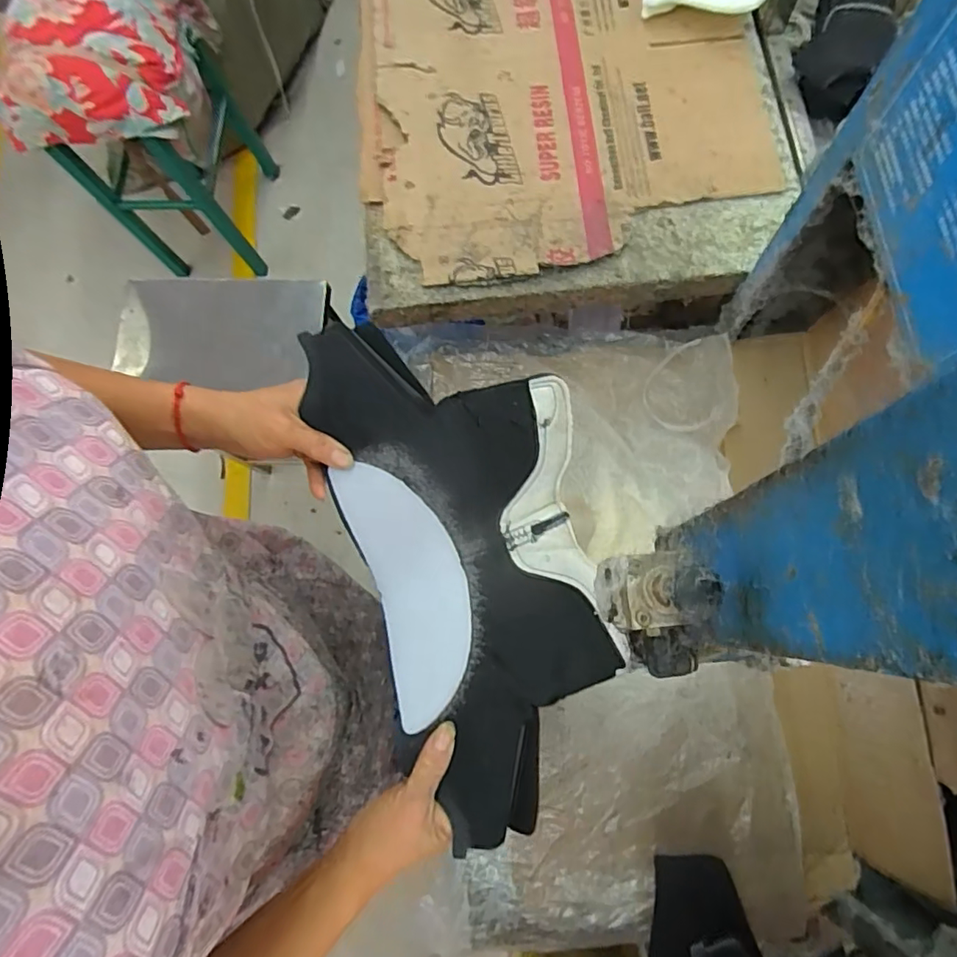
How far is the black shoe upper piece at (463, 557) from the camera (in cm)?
41.0
